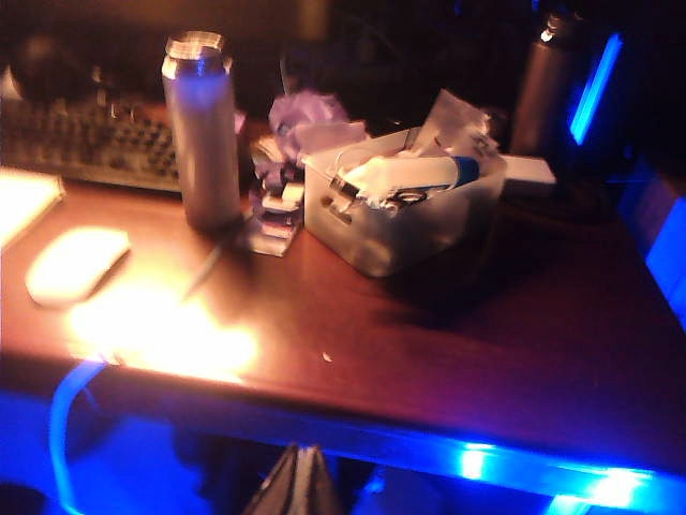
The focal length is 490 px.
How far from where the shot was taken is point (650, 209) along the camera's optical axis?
0.736 meters

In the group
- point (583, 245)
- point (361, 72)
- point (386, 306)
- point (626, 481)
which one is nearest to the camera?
point (626, 481)

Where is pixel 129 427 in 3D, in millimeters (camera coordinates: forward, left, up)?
(1214, 553, -419)

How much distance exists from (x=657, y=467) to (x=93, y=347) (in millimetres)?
462

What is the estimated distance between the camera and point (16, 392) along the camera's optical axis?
42.6 cm

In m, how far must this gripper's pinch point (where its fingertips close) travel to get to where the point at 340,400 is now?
0.310

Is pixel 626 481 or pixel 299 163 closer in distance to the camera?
pixel 626 481

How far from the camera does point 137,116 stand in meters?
0.773

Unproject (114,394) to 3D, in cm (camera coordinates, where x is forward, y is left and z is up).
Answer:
(41.4, 20.1, -11.5)

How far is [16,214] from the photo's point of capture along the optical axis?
0.545m

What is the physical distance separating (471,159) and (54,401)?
481 millimetres

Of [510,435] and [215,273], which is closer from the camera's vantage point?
[510,435]

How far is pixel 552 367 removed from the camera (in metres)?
0.443

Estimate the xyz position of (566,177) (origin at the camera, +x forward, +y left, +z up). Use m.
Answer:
(0.757, -0.332, 0.126)

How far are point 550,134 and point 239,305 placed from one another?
56.1 centimetres

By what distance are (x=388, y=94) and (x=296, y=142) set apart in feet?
1.333

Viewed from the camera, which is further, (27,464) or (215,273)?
(27,464)

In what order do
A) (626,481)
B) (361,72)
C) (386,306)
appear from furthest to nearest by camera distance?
(361,72) > (386,306) > (626,481)

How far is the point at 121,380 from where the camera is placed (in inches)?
16.00

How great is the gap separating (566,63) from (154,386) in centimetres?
67.3

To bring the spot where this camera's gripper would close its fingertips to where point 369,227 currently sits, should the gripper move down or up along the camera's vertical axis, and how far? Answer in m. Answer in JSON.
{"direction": "up", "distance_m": 0.069}

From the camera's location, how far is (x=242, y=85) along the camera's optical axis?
2.820 feet

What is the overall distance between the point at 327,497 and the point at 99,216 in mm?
581

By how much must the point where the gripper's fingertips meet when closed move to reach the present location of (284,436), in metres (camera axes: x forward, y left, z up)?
(0.315, 0.048, -0.111)

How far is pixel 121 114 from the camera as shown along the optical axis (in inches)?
28.43

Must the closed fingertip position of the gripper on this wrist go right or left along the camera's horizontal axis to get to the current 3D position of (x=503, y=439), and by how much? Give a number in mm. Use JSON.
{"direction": "right", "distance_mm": 127}

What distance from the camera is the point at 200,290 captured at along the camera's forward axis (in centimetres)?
48.6
